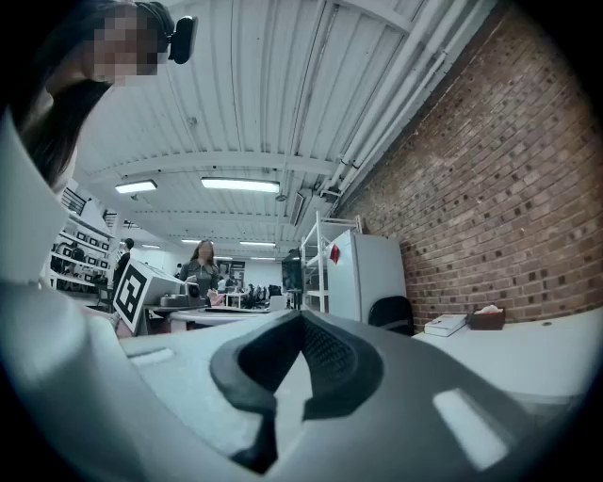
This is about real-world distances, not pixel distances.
Now find how far pixel x=195, y=236 is from pixel x=316, y=230.
Approximately 14.5 feet.
Tell me the distance from the viewpoint to pixel x=316, y=230.
Approximately 6.5 feet.
Report the depth value at pixel x=382, y=274.
Approximately 3.4 feet.
Give me the range from the camera to pixel x=212, y=214.
Approximately 11.6 feet.
Out of pixel x=421, y=192 and pixel x=273, y=173, which is closer in?
Pixel x=421, y=192.
Tell which is farther away: pixel x=422, y=185 or pixel x=195, y=236.
Pixel x=195, y=236.
